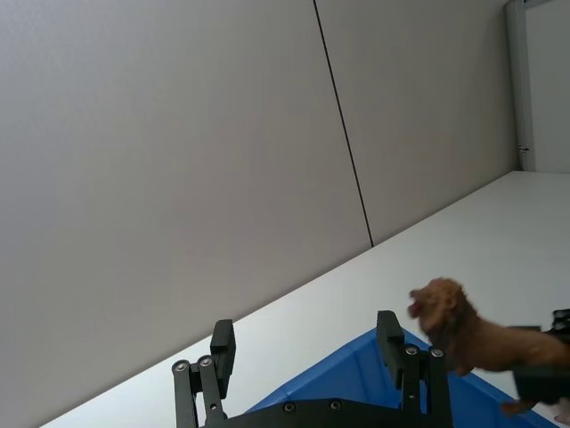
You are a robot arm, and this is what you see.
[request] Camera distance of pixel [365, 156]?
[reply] Its depth is about 613 millimeters.
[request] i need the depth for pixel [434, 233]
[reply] I'd say 644 millimeters.
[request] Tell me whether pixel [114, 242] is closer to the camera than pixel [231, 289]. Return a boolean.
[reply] true
